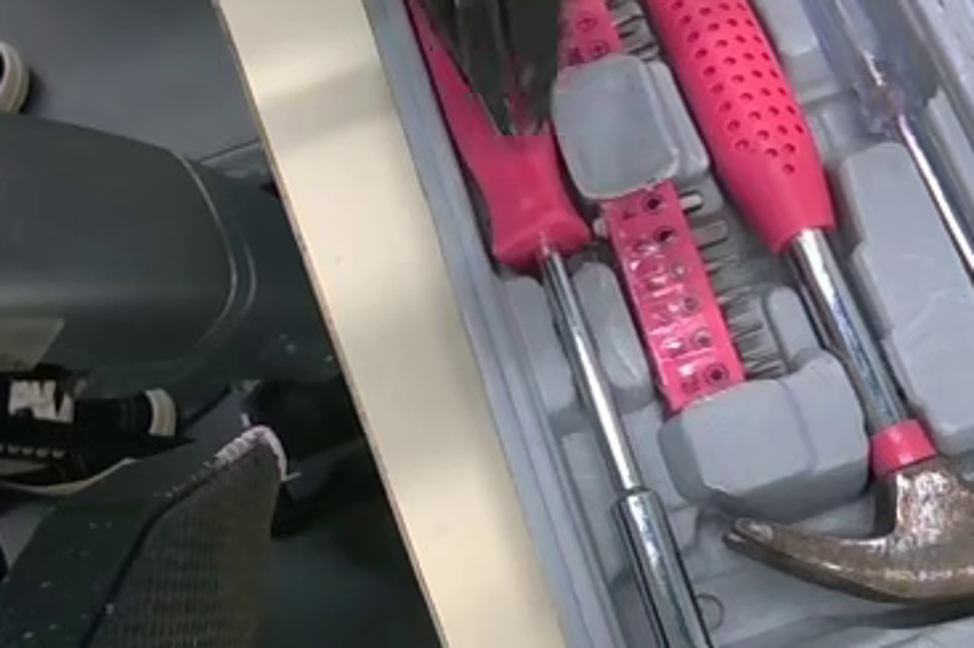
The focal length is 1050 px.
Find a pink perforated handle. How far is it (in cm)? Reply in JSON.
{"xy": [720, 51], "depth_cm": 22.4}
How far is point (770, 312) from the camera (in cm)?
21.6
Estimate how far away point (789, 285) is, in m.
0.219
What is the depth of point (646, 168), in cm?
21.9
